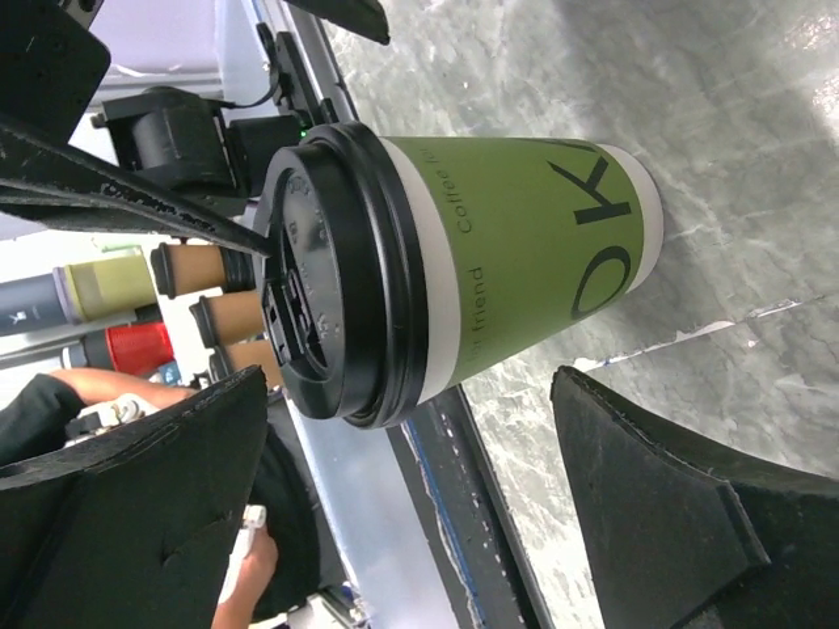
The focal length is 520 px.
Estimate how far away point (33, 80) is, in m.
0.147
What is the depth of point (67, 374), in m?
1.033
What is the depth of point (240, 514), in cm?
12.6
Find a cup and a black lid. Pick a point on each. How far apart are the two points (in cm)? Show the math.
Cup: at (435, 256), depth ≈ 12.1 cm
Black lid: at (345, 307), depth ≈ 11.7 cm
Offset across the image ≈ 2.4 cm
Depth offset = 12.1 - 11.7 = 0.4 cm
Straight-line distance = sqrt(offset across the image^2 + depth offset^2) = sqrt(2.4^2 + 0.4^2) = 2.4 cm
